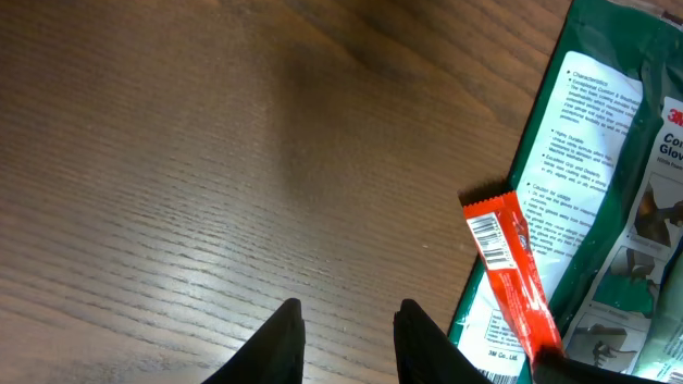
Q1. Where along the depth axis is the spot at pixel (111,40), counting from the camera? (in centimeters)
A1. Approximately 16.7 cm

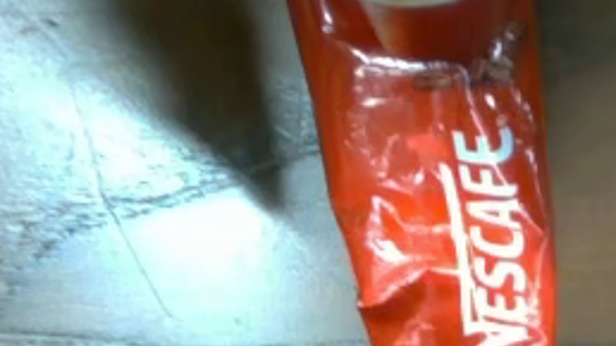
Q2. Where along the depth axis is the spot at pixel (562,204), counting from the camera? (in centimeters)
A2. Approximately 11.6 cm

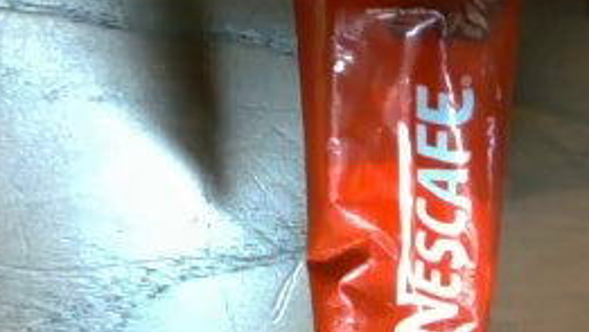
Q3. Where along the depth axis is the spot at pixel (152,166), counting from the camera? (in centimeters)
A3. Approximately 10.9 cm

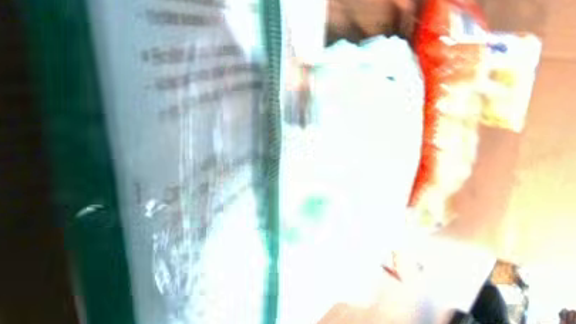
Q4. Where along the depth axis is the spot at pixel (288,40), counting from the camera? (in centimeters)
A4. Approximately 17.2 cm

